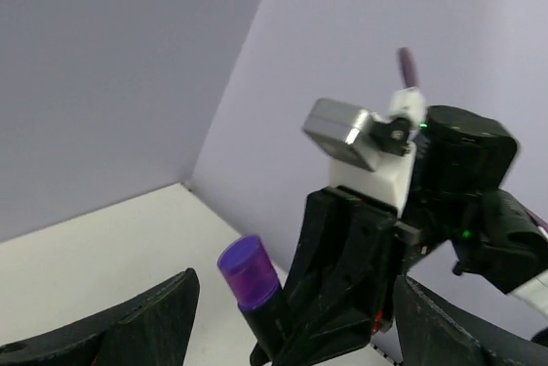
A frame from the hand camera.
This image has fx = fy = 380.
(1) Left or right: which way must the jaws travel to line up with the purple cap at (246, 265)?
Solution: Left, as far as I can tell.
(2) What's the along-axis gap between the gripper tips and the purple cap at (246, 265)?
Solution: 2.6 centimeters along the approach axis.
